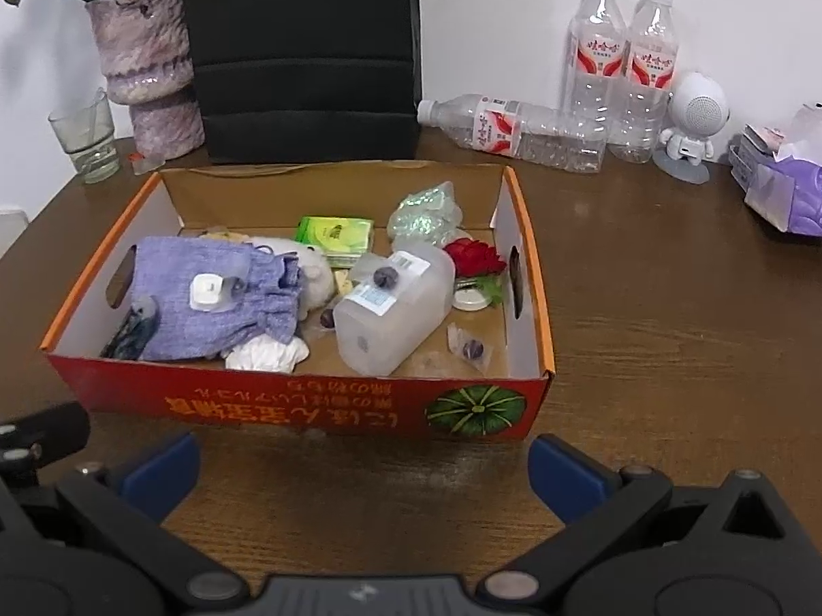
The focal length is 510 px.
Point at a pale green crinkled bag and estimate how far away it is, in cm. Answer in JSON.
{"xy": [425, 215], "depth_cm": 40.4}
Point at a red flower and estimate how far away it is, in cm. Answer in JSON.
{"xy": [472, 259], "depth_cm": 36.8}
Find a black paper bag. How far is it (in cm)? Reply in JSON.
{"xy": [302, 30], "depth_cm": 47.0}
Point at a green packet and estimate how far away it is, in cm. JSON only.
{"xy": [332, 235], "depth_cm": 44.0}
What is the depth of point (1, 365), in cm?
38.9
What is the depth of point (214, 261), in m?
0.357
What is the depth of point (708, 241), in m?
0.452
